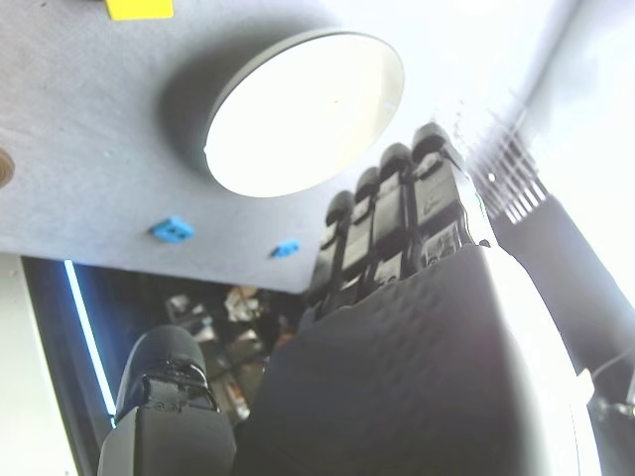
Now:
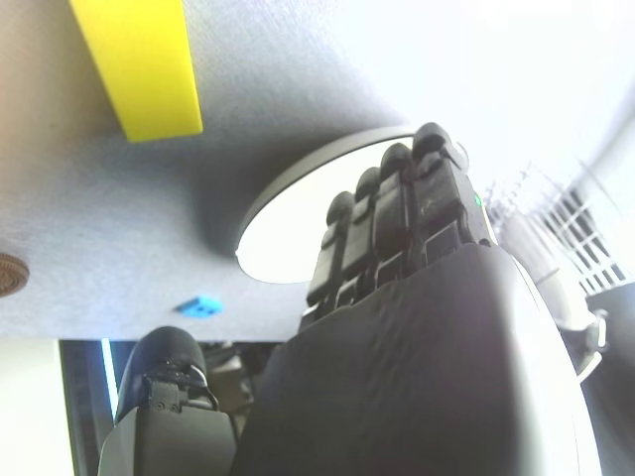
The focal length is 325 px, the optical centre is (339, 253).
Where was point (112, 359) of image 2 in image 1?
[84, 306]
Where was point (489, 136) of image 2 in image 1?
[427, 57]
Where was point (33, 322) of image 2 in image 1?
[14, 232]
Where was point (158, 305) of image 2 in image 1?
[131, 224]
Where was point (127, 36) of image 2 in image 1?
out of view
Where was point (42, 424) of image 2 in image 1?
[21, 364]
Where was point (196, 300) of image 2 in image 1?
[168, 221]
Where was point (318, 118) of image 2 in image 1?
[272, 19]
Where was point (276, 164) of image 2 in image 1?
[236, 65]
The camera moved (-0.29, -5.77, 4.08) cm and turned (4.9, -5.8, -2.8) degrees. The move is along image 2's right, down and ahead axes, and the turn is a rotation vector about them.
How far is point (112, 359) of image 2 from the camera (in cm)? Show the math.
In image 1: (84, 306)
Lens distortion: small
With the camera's turn undone = (84, 306) rotated by (-4.9, 5.8, 2.8) degrees = (127, 319)
Parallax in y = 319 - 359 = -40 px
Pixels from centre = 319 - 253 = 66 px
Depth = (focal length * move down - pixels from centre * move ahead) / parallax = (325 * (-5.77) - 66 * 4.08) / (-40) = (-1875.25 - 269.28) / (-40) = -2144.53 / (-40) = 53.6 cm
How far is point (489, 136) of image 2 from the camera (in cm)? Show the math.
In image 1: (427, 57)
Lens distortion: small
With the camera's turn undone = (427, 57) rotated by (-4.9, 5.8, 2.8) degrees = (467, 92)
Parallax in y = 92 - 136 = -44 px
Pixels from centre = 92 - 253 = -161 px
Depth = (focal length * move down - pixels from centre * move ahead) / parallax = (325 * (-5.77) - (-161) * 4.08) / (-44) = (-1875.25 - (-656.88)) / (-44) = -1218.37 / (-44) = 27.7 cm
